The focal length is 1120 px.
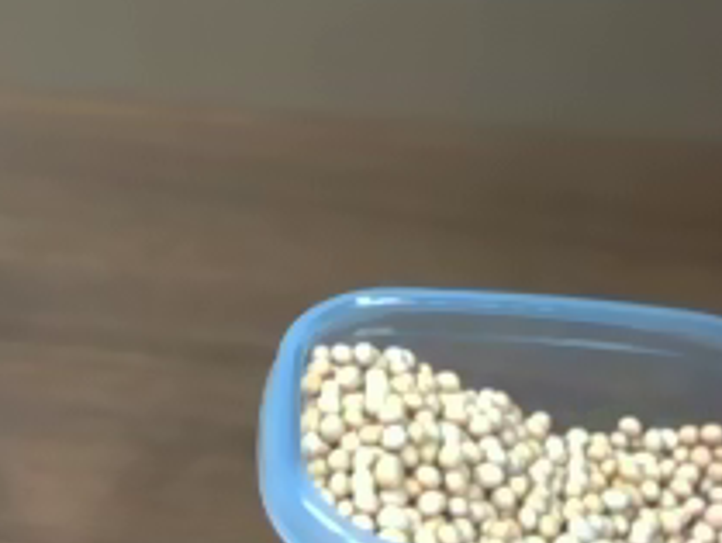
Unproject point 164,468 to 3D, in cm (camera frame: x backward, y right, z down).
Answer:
(-37.7, -6.6, 6.5)

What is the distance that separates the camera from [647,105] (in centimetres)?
63.8

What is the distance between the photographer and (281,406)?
29.7cm

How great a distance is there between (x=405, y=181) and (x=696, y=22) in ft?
0.605

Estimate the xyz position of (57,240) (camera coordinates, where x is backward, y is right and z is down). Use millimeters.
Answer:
(-488, -135, -14)

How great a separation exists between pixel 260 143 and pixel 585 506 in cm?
32.2

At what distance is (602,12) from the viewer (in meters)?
0.607

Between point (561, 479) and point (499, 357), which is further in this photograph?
point (499, 357)

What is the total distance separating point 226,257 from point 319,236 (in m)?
0.047

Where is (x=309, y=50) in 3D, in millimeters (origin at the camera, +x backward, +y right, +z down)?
(-610, -29, -122)

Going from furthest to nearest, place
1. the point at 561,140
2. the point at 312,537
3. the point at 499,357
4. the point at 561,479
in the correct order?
1. the point at 561,140
2. the point at 499,357
3. the point at 561,479
4. the point at 312,537

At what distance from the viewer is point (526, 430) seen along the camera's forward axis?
1.144 ft

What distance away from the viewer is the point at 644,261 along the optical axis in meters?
0.530

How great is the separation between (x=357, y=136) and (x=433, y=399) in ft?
0.986

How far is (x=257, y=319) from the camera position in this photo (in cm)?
45.5

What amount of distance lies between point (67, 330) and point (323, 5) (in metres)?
0.252

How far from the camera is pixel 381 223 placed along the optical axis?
534 mm

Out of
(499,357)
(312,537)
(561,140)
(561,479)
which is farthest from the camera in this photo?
(561,140)

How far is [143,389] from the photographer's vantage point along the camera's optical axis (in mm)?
410

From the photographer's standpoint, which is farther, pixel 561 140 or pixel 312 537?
pixel 561 140

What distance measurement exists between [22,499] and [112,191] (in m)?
0.207

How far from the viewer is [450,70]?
0.620 meters
